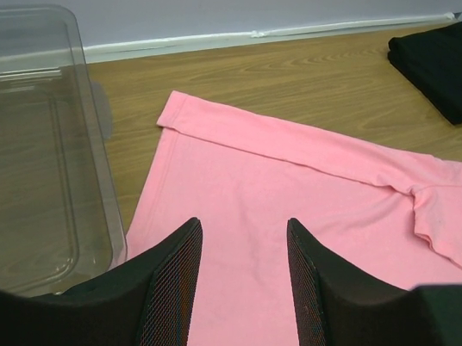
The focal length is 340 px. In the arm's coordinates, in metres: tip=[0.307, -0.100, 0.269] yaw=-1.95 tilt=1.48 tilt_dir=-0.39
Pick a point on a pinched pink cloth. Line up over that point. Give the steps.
Pinched pink cloth: at (414, 218)
Where the gripper would land: (215, 330)
Gap right in the image ≈ 0.272 m
Gap up in the image ≈ 0.158 m
Image right, in the arm's axes = (cos(yaw), sin(yaw)) = (cos(-1.95), sin(-1.95)) = (-0.370, -0.929)
Image up, in the arm's axes = (-sin(yaw), cos(yaw)) = (0.929, -0.370)
Move = gap right · image right + gap up · image up = 0.272 · (-0.370, -0.929) + 0.158 · (0.929, -0.370) = (0.046, -0.311) m
New position = tip + move = (0.307, -0.100) + (0.046, -0.311) = (0.353, -0.411) m
Length of the move = √(0.046² + (-0.311)²) = 0.314 m
Already lined up (within 0.02 m)? 0.314 ≥ 0.02, so no
